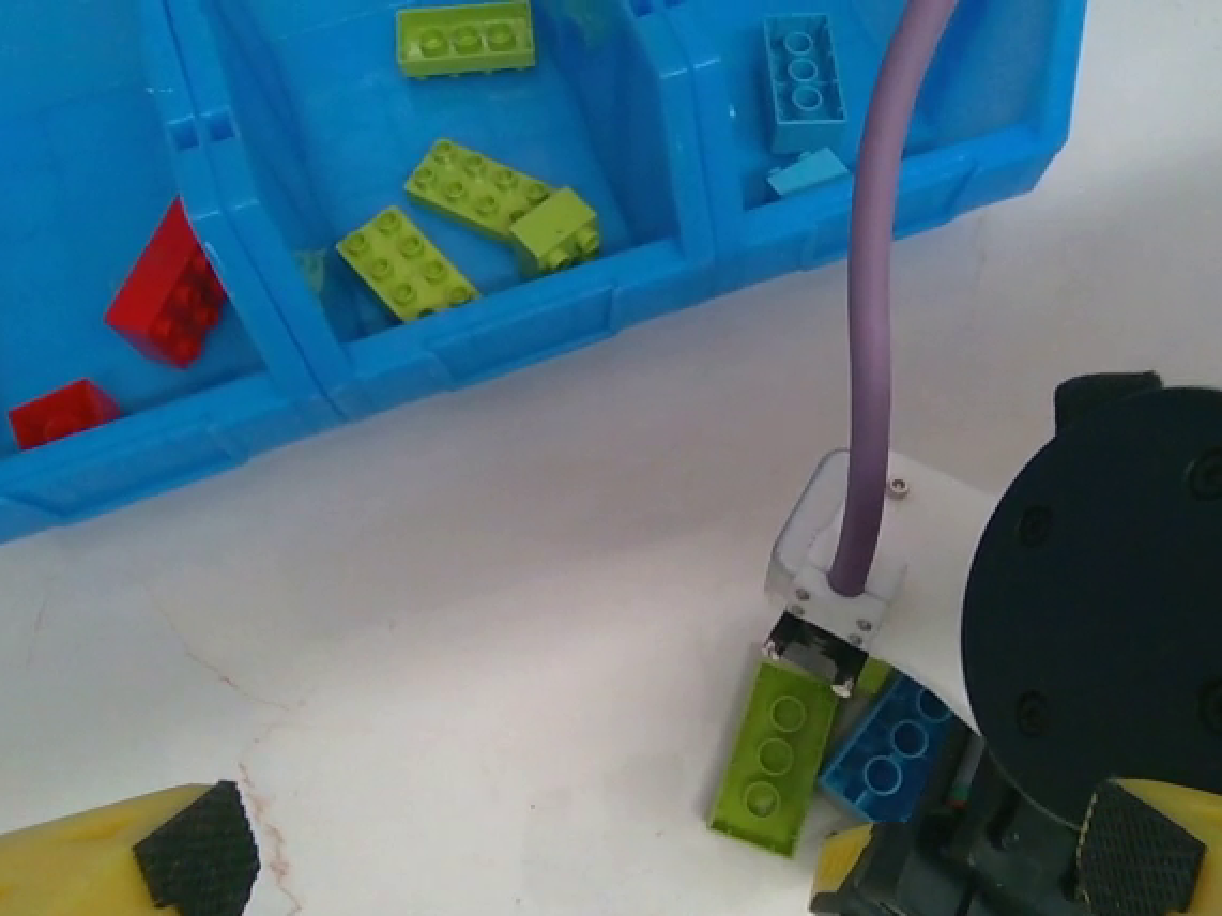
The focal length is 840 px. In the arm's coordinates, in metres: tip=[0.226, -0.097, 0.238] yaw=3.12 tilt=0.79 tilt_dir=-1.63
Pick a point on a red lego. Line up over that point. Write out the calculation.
Red lego: at (167, 304)
Where the gripper would land: (645, 815)
Error right in the image: about -0.186 m
Error up in the image: about 0.192 m
Image right, in the arm's axes = (cos(yaw), sin(yaw)) = (cos(3.12), sin(3.12)) = (-1.000, 0.022)
Image up, in the arm's axes = (-sin(yaw), cos(yaw)) = (-0.022, -1.000)
Move = error right * image right + error up * image up = -0.186 * (-1.000, 0.022) + 0.192 * (-0.022, -1.000) = (0.182, -0.196) m
Target = tip + move = (0.226, -0.097) + (0.182, -0.196) = (0.408, -0.293) m
Distance to move = sqrt(0.182^2 + (-0.196)^2) = 0.267 m
Lined up before moving (within 0.02 m)? 0.267 >= 0.02, so no
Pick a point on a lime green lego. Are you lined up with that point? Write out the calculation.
Lime green lego: at (386, 251)
Where the gripper would land: (645, 815)
Error right in the image: about -0.106 m
Error up in the image: about 0.224 m
Image right, in the arm's axes = (cos(yaw), sin(yaw)) = (cos(3.12), sin(3.12)) = (-1.000, 0.022)
Image up, in the arm's axes = (-sin(yaw), cos(yaw)) = (-0.022, -1.000)
Move = error right * image right + error up * image up = -0.106 * (-1.000, 0.022) + 0.224 * (-0.022, -1.000) = (0.101, -0.226) m
Target = tip + move = (0.226, -0.097) + (0.101, -0.226) = (0.327, -0.323) m
Distance to move = sqrt(0.101^2 + (-0.226)^2) = 0.248 m
Lined up (within 0.02 m)? 0.248 >= 0.02, so no
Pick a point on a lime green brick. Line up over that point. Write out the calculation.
Lime green brick: at (467, 187)
Where the gripper would land: (645, 815)
Error right in the image: about -0.076 m
Error up in the image: about 0.263 m
Image right, in the arm's axes = (cos(yaw), sin(yaw)) = (cos(3.12), sin(3.12)) = (-1.000, 0.022)
Image up, in the arm's axes = (-sin(yaw), cos(yaw)) = (-0.022, -1.000)
Move = error right * image right + error up * image up = -0.076 * (-1.000, 0.022) + 0.263 * (-0.022, -1.000) = (0.070, -0.265) m
Target = tip + move = (0.226, -0.097) + (0.070, -0.265) = (0.296, -0.362) m
Distance to move = sqrt(0.070^2 + (-0.265)^2) = 0.274 m
Lined up before moving (within 0.02 m)? 0.274 >= 0.02, so no
